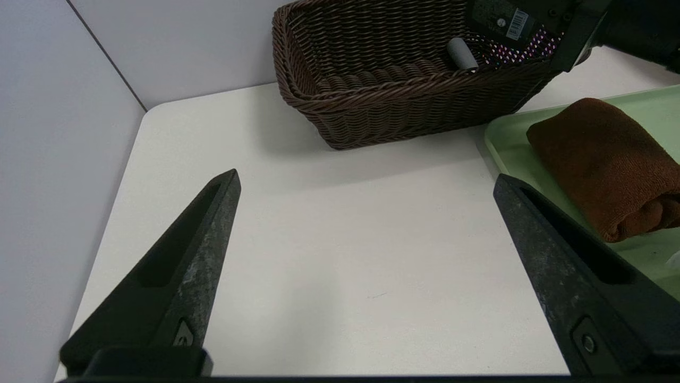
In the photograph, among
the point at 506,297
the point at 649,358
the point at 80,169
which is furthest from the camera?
the point at 80,169

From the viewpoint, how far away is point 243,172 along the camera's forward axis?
397 millimetres

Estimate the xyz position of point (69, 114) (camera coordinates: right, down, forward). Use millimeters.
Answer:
(-282, -79, 357)

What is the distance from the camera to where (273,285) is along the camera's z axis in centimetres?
31.0

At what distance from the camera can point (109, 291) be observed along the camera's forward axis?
0.326 metres

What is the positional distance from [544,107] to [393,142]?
0.604 ft

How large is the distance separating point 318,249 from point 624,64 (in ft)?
1.495

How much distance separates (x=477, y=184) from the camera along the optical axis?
348 millimetres

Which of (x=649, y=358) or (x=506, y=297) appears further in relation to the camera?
(x=506, y=297)

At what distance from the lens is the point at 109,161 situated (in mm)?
406

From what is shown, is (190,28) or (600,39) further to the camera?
(190,28)

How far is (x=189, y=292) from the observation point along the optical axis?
78mm

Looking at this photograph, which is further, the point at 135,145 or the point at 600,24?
the point at 135,145

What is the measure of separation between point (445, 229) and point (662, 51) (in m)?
0.196

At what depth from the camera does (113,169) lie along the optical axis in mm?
409

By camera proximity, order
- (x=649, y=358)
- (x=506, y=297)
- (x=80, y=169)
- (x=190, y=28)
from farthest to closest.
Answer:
(x=190, y=28), (x=80, y=169), (x=506, y=297), (x=649, y=358)

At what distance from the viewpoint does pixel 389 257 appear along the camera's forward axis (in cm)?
31.1

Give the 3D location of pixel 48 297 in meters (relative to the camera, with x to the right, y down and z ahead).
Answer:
(-0.250, 0.093, 0.294)

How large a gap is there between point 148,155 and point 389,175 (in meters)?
0.306

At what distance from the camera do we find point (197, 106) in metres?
0.487

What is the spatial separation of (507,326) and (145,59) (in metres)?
0.509

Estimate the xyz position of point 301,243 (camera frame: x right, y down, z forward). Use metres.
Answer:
(-0.034, 0.053, 0.331)

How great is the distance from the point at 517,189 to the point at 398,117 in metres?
0.254
